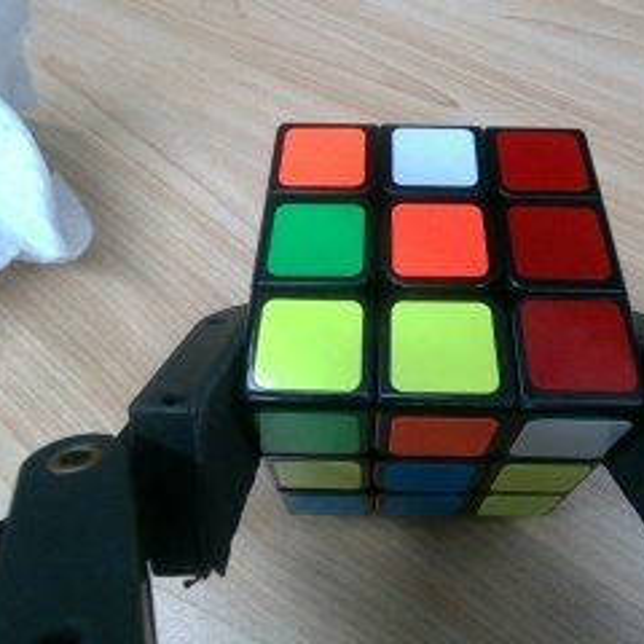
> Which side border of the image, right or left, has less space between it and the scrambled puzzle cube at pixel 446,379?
Right.
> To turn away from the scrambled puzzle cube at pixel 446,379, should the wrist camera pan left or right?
Left.
